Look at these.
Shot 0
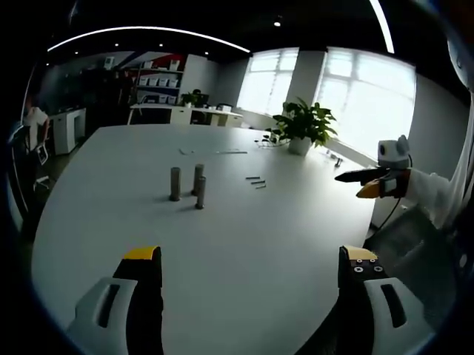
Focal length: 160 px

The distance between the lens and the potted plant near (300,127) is 84.9 cm.
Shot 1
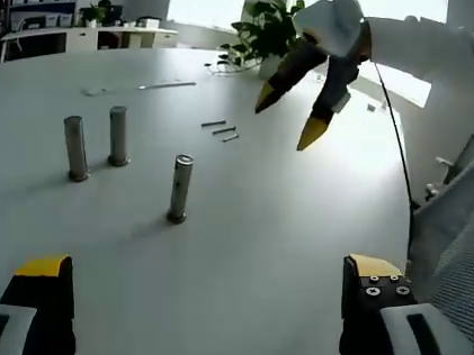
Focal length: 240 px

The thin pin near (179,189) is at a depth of 18.7 cm.
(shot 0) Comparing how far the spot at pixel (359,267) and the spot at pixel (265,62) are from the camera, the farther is the spot at pixel (265,62).
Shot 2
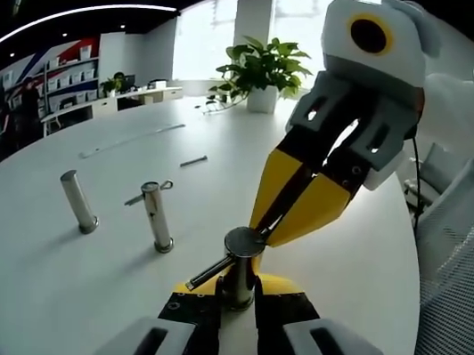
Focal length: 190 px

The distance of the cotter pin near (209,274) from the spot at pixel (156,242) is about 9.1 cm.
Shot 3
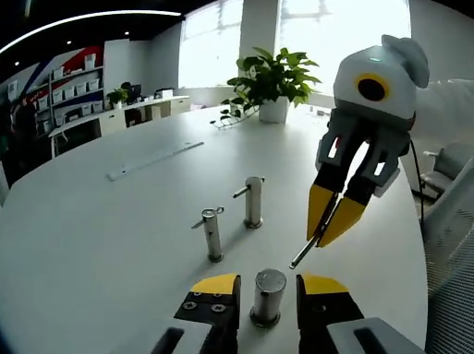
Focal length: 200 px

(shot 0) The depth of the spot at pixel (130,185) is 28.2 cm.
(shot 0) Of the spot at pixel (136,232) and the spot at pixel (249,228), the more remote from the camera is the spot at pixel (249,228).
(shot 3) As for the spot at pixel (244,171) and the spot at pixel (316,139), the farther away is the spot at pixel (316,139).
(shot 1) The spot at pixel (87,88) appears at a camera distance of 40.4 cm.
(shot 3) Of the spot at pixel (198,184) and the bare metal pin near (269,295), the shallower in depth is the bare metal pin near (269,295).
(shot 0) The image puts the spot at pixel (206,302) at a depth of 13.7 cm.
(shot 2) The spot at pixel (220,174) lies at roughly 27.2 cm from the camera.
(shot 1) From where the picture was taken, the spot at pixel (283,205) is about 26.6 cm away.
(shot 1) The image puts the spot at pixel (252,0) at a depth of 236.3 cm.
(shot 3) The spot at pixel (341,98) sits 14.5 cm from the camera.
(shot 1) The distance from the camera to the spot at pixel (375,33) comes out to 22.1 cm.
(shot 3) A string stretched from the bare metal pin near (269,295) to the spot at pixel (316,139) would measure 63.9 cm.
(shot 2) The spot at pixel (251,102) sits 76.6 cm from the camera.
